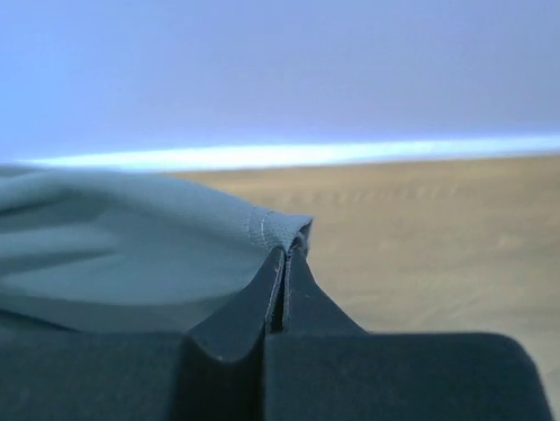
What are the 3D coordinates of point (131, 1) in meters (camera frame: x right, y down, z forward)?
(-0.168, -0.235, 0.497)

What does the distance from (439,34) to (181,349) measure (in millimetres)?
518

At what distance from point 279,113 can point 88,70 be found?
10.57 inches

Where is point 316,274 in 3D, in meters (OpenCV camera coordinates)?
(0.050, 0.086, 0.602)

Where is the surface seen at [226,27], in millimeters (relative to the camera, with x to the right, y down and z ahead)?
(-62, -213, 511)

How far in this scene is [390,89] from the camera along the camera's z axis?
1.848ft

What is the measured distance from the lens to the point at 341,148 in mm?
681

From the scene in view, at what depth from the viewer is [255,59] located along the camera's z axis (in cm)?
54.9

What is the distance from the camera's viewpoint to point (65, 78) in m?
0.633

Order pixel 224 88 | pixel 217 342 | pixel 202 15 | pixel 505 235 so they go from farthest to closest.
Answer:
1. pixel 224 88
2. pixel 505 235
3. pixel 202 15
4. pixel 217 342

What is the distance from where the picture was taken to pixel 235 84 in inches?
23.50

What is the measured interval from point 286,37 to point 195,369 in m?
0.518

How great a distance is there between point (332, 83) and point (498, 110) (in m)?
0.227

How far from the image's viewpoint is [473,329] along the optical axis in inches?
20.26

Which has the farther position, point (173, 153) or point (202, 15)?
point (173, 153)

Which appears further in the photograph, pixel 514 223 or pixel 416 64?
pixel 514 223

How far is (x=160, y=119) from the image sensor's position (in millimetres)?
694

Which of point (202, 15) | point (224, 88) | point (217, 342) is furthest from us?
point (224, 88)

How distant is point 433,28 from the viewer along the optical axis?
470 mm

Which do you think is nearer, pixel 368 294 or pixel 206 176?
pixel 368 294

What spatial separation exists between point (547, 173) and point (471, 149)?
0.343ft

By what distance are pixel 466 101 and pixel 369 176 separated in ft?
0.552

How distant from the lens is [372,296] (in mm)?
566
